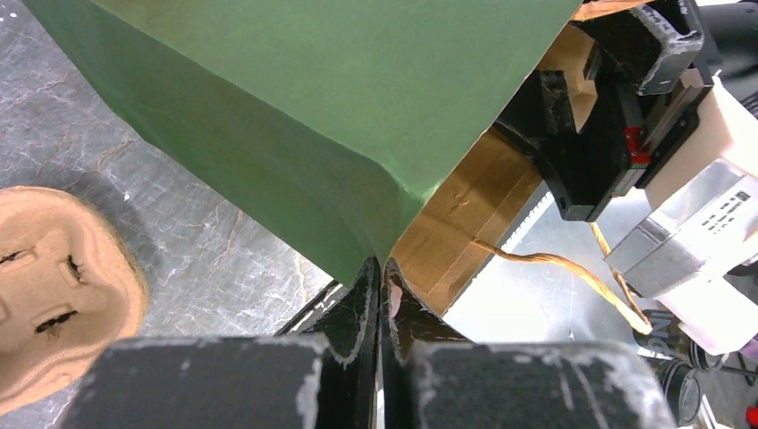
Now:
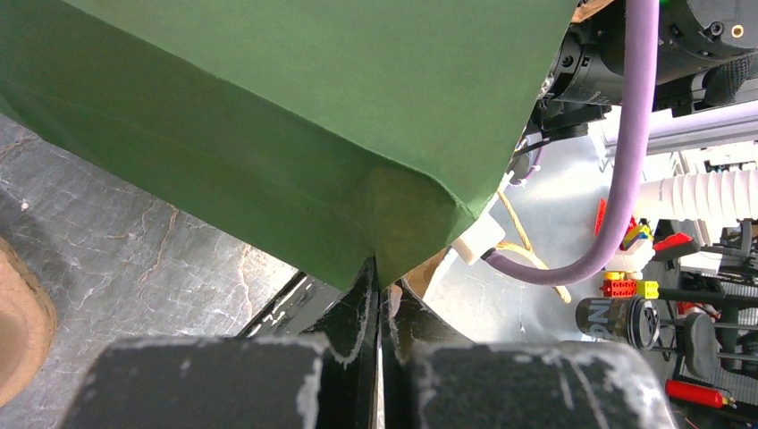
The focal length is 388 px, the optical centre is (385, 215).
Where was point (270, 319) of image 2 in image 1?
[321, 307]
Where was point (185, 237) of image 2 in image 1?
[251, 228]
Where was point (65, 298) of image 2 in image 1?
[154, 275]
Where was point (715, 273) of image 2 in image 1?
out of view
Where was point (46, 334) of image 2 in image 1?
[142, 306]
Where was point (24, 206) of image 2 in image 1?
[126, 197]
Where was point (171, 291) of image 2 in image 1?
[237, 276]
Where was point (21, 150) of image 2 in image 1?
[126, 150]
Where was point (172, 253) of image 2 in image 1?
[239, 242]
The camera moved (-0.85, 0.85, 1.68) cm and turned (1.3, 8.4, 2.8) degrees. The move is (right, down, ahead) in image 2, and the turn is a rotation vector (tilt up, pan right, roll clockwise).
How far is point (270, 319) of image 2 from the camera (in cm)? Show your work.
In image 1: (321, 307)
Lens distortion: small
With the camera's turn undone = (321, 307) rotated by (-1.3, -8.4, -2.8) degrees = (265, 324)
Parallax in x = 265 − 270 = -5 px, too small to triangulate
Estimated depth ≈ 33.0 cm
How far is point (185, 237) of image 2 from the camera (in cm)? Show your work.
In image 1: (251, 228)
Lens distortion: small
With the camera's turn undone = (251, 228) rotated by (-1.3, -8.4, -2.8) degrees = (184, 246)
Parallax in y = 246 − 237 = 9 px, too small to triangulate
Estimated depth ≈ 29.1 cm
